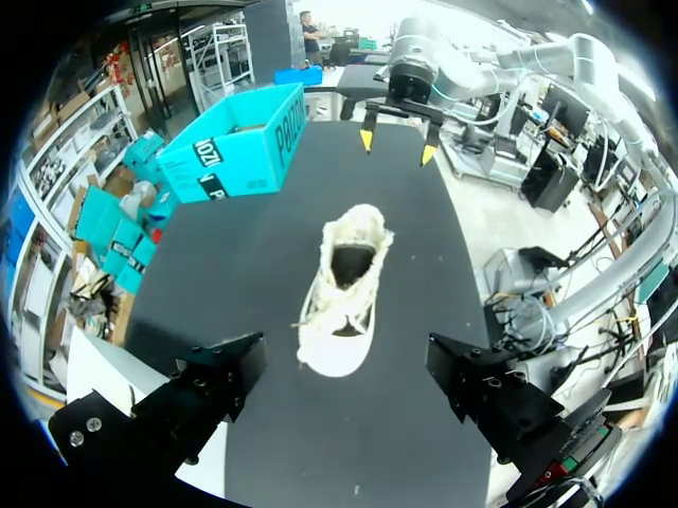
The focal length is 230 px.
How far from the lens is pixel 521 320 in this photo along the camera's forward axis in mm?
808

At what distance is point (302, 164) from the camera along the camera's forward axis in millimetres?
515

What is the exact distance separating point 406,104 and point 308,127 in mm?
439

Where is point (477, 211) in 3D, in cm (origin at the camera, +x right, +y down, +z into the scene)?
(104.8, -39.1, 153.1)

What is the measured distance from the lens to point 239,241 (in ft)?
1.26

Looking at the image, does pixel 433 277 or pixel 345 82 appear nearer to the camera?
pixel 433 277

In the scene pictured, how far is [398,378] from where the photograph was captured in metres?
0.27

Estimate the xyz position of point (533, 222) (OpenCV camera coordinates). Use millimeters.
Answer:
(1785, -356, 1548)

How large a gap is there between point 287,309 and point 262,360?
0.23 meters

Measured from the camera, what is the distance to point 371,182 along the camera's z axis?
481 millimetres

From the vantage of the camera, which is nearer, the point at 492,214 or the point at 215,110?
the point at 215,110

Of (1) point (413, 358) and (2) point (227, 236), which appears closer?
(1) point (413, 358)

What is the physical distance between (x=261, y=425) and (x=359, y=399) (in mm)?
141

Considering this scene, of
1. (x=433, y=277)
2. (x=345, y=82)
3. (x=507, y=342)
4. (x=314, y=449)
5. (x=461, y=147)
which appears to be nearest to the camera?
(x=314, y=449)

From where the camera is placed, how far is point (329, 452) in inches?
8.32

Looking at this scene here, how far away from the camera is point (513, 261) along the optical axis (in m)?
0.89

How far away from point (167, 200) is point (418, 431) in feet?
6.17

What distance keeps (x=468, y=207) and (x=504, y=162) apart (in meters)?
0.64

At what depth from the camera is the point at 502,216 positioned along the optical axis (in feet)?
5.03

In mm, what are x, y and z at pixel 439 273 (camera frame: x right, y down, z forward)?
(160, 23, 360)

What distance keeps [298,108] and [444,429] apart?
77.7 cm

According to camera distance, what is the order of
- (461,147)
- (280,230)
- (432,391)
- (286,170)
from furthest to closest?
(461,147), (286,170), (280,230), (432,391)

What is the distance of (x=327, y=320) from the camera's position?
0.24 m
